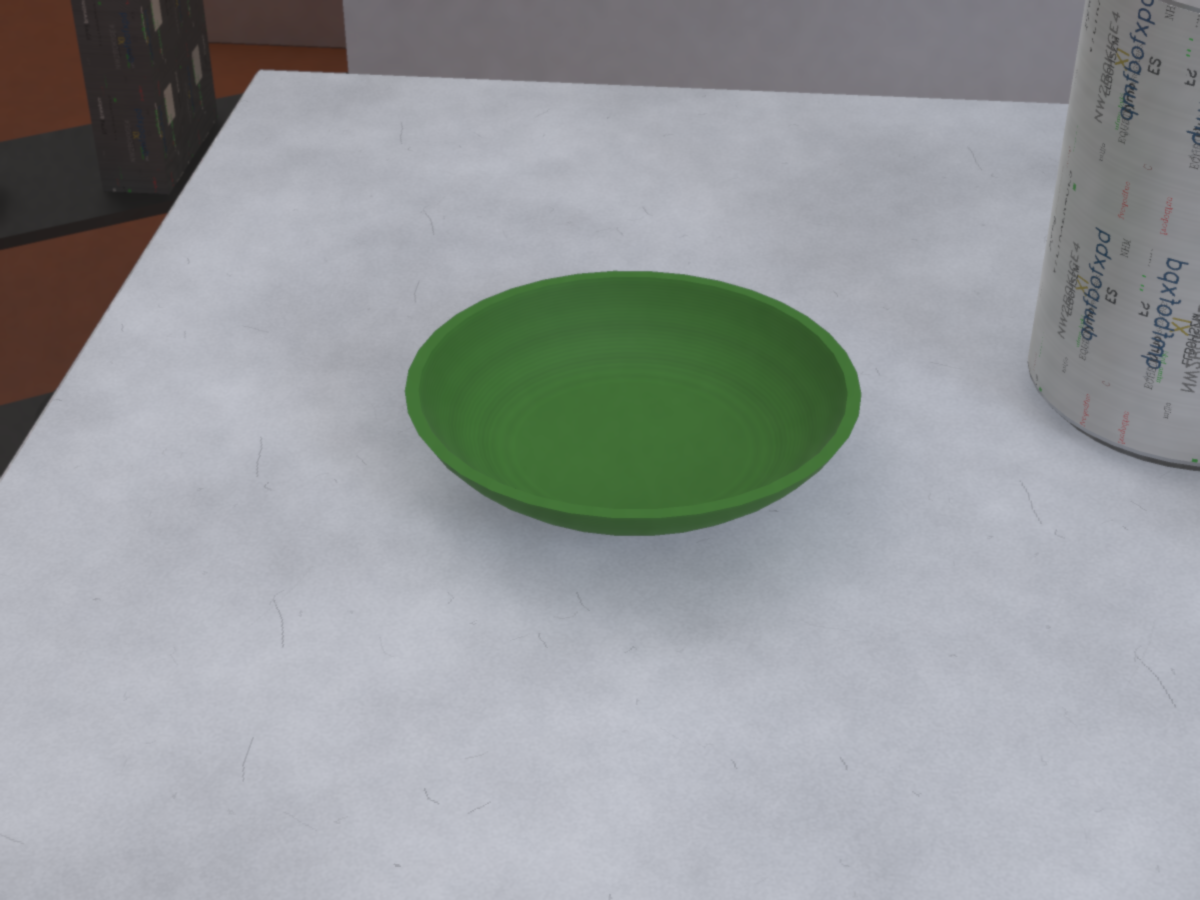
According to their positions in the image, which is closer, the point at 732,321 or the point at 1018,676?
the point at 1018,676

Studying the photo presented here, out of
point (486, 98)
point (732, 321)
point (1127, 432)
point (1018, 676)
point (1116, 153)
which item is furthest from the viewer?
point (486, 98)

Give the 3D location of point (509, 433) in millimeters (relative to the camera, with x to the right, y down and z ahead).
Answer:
(-20, -4, 409)

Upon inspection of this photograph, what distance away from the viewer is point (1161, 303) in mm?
383

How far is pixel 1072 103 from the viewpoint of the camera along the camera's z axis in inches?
15.46

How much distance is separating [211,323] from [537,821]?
0.191 meters

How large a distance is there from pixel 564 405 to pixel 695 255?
86 mm

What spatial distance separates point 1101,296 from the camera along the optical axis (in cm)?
39.3

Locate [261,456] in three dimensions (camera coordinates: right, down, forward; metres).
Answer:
(-0.076, 0.001, 0.409)

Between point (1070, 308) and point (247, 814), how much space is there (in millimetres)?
210

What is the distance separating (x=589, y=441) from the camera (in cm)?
40.8

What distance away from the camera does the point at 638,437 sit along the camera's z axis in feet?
1.342

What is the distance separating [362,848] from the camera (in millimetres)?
313

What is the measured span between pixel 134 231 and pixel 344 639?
1.986 metres

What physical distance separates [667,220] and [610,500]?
13.7 centimetres

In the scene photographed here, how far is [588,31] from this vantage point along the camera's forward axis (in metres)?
0.745

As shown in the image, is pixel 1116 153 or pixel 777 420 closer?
pixel 1116 153

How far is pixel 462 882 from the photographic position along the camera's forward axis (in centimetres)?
30.7

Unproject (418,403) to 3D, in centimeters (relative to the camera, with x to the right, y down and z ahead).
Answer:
(-3.9, -1.0, 39.0)

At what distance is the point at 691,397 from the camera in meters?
0.422

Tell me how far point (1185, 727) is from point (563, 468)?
5.52 inches

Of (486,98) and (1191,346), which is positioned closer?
(1191,346)

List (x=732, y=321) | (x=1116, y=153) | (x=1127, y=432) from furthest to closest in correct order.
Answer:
(x=732, y=321) > (x=1127, y=432) > (x=1116, y=153)
